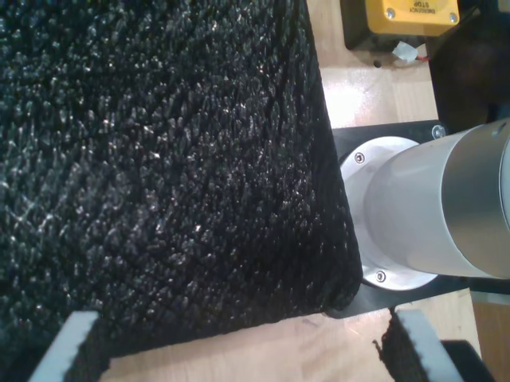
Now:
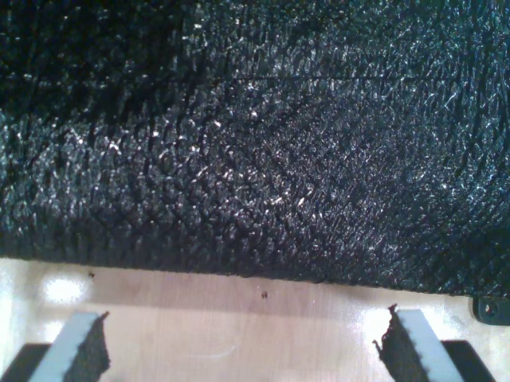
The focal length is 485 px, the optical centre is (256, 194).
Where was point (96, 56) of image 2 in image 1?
out of view
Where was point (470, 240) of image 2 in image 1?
[252, 271]
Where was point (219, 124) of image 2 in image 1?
out of view
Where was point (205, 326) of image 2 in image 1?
out of view
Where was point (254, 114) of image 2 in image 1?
out of view
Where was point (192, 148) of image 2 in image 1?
out of view
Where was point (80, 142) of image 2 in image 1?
out of view
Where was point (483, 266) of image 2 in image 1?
[272, 292]
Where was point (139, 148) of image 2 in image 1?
out of view
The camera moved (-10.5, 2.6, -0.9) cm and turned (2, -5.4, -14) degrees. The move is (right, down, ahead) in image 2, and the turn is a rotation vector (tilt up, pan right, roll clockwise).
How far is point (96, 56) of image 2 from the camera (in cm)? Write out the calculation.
Same point in image 1: out of view, so can't triangulate
Depth ≈ 22.6 cm
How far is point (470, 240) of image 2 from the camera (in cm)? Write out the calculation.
Same point in image 1: (252, 271)
Lens distortion: small
Corrected for the turn = (252, 271) rotated by (-2, 5.4, 14) degrees = (277, 291)
Parallax in x = 277 - 470 = -193 px
Pixels from centre = 277 - 256 = 21 px
Depth = (focal length * move right - pixels from centre * move ahead) / parallax = (485 * (-10.5) - 21 * (-0.9)) / (-193) = (-5092.5 - (-18.9)) / (-193) = -5073.6 / (-193) = 26.3 cm
